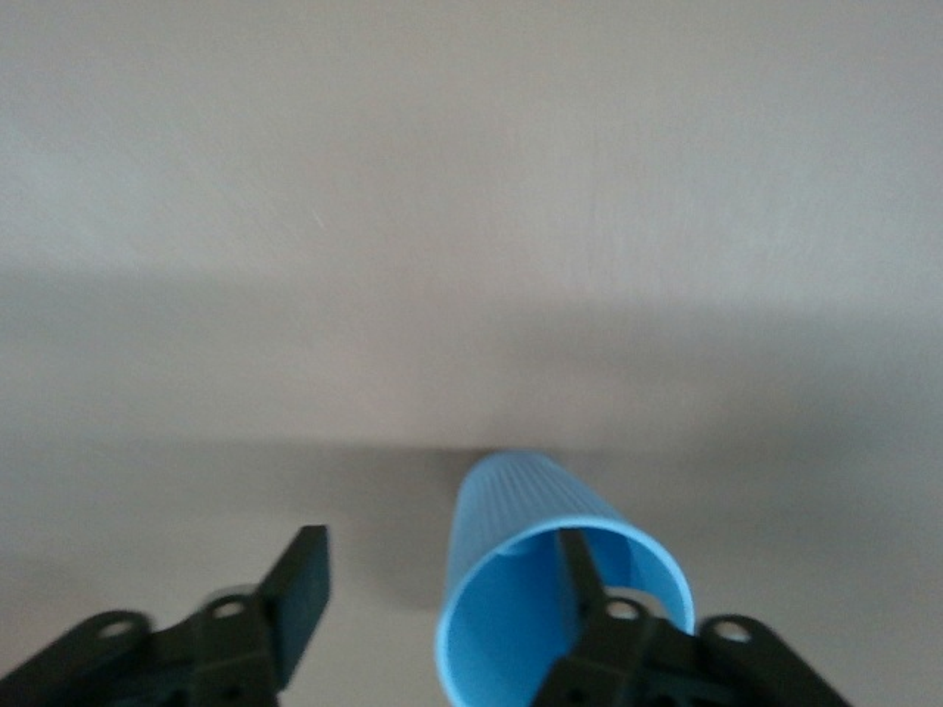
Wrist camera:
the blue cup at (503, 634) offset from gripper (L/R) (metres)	0.020 right
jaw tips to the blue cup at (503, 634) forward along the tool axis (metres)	0.040
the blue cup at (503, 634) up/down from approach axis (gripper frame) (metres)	0.042 down
